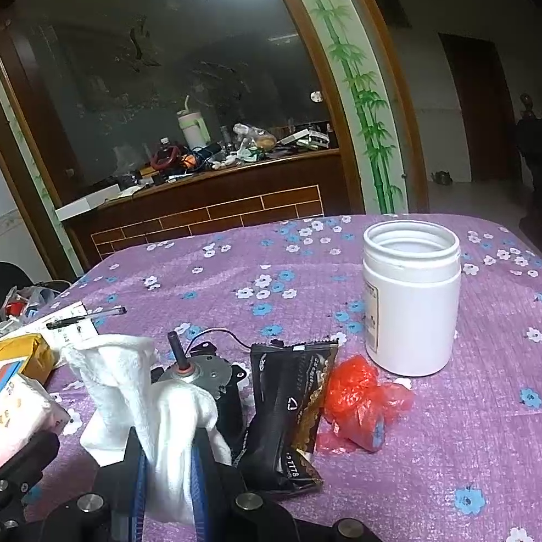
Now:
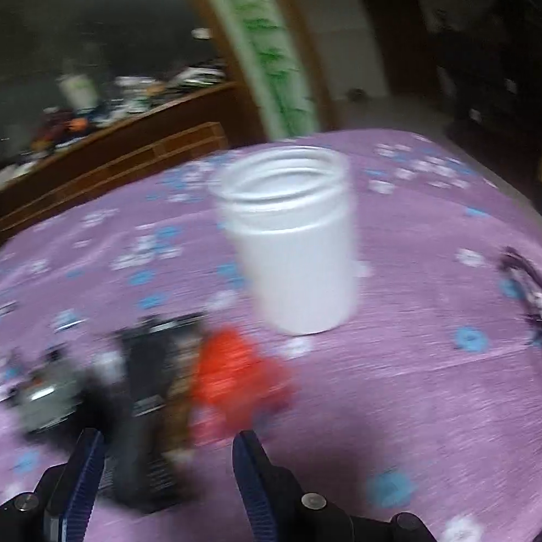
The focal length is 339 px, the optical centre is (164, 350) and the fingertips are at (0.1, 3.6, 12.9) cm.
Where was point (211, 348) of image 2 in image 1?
[341, 371]
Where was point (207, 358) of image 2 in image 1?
[338, 379]
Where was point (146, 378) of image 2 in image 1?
[285, 385]
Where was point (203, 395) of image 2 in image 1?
[331, 408]
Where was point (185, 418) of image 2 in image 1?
[316, 425]
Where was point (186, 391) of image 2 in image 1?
[319, 402]
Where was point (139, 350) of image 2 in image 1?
[278, 363]
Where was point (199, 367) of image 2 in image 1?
[330, 385]
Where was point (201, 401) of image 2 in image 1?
[329, 413]
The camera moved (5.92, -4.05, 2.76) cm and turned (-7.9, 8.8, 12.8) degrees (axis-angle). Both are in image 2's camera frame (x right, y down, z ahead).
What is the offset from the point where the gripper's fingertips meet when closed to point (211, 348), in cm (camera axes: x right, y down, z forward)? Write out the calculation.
Match in image 1: (341, 371)
Lens distortion: too large to triangulate
Depth ~ 20.4 cm
Right of the camera = (x - centre x) * depth / focal length = (211 - 164) * 20.4 / 339 = 2.8 cm
Down from the camera = (y - centre y) * depth / focal length = (348 - 350) * 20.4 / 339 = -0.1 cm
Offset = (right, down, depth) - fingertips = (2.8, -0.1, 20.4) - (0.1, 3.6, 12.9) = (2.7, -3.7, 7.5) cm
Between the fingers? no
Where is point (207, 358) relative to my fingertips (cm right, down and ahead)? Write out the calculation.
Match in image 1: (338, 379)
Lens distortion: too large to triangulate
Depth ~ 20.2 cm
Right of the camera = (x - centre x) * depth / focal length = (207 - 164) * 20.2 / 339 = 2.6 cm
Down from the camera = (y - centre y) * depth / focal length = (358 - 350) * 20.2 / 339 = 0.5 cm
Offset = (right, down, depth) - fingertips = (2.6, 0.5, 20.2) - (0.1, 3.6, 12.9) = (2.5, -3.1, 7.3) cm
Between the fingers? no
